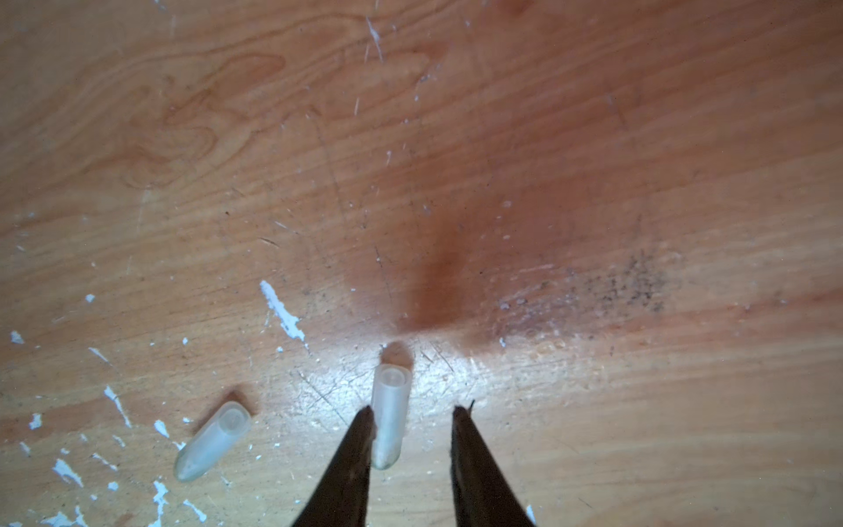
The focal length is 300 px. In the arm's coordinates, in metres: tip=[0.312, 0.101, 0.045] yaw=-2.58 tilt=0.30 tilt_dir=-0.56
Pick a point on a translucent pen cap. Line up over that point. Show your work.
Translucent pen cap: at (393, 377)
Going straight down, the gripper lands at: (417, 370)
Offset right in the picture: about -0.009 m
Offset up in the picture: about -0.001 m
Picture right, in the arm's axes = (cos(yaw), sin(yaw)) = (cos(-2.58), sin(-2.58)) = (-0.846, -0.533)
Picture up, in the arm's axes = (-sin(yaw), cos(yaw)) = (0.533, -0.846)
Move = offset right * picture right + offset up * picture up = -0.009 * (-0.846, -0.533) + (-0.001) * (0.533, -0.846) = (0.007, 0.006) m
Target = tip + move = (0.312, 0.101) + (0.007, 0.006) = (0.319, 0.107) m
Distance to move = sqrt(0.007^2 + 0.006^2) = 0.009 m
Lined up before the move (within 0.02 m)? 0.009 < 0.02, so yes
